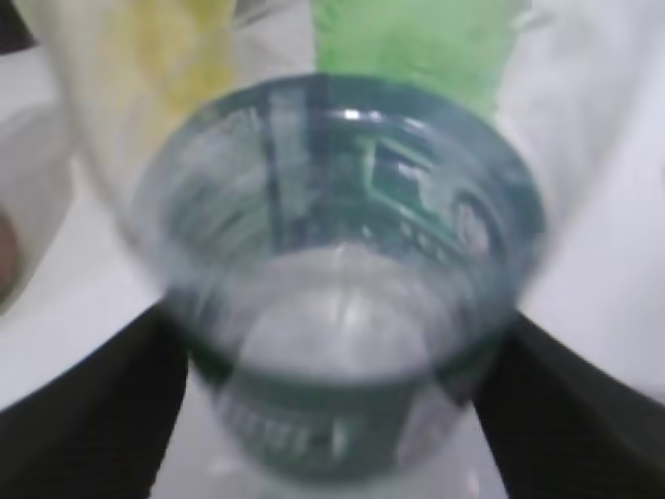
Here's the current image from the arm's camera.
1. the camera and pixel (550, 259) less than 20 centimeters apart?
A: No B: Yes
B: Yes
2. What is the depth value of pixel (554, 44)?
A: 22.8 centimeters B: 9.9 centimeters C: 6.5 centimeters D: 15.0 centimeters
A: 22.8 centimeters
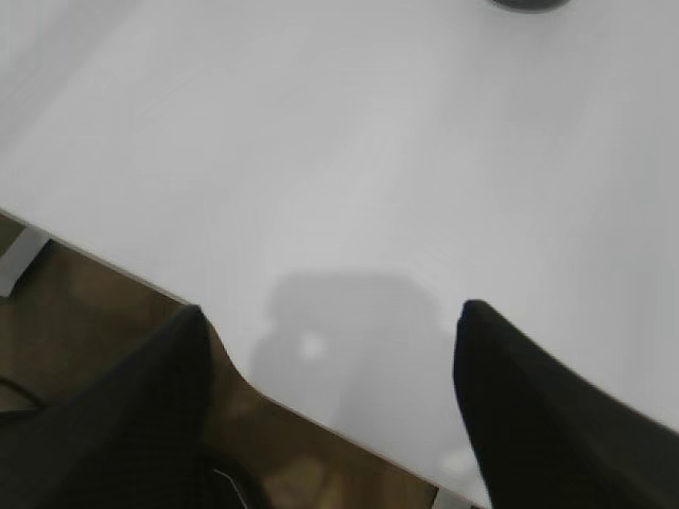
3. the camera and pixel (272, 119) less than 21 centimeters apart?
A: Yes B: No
B: No
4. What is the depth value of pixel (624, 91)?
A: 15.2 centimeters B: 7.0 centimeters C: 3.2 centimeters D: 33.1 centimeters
D: 33.1 centimeters
